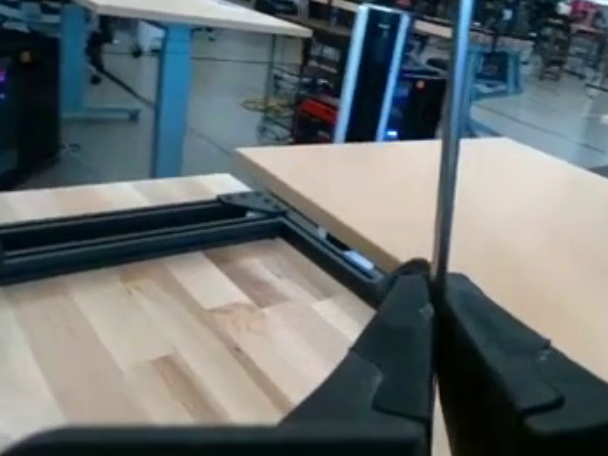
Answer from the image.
| distance from camera to the surface at 51,55 | 2.407 m |
| depth reading for the surface at 335,311 | 0.521 m |
| measured depth of the surface at 484,58 | 3.298 m |
| sensor-to-surface at 16,313 distance | 0.460 m |
| lens-to-surface at 465,332 distance | 0.077 m |
| which farther the surface at 109,328 or the surface at 407,237 | the surface at 407,237 |
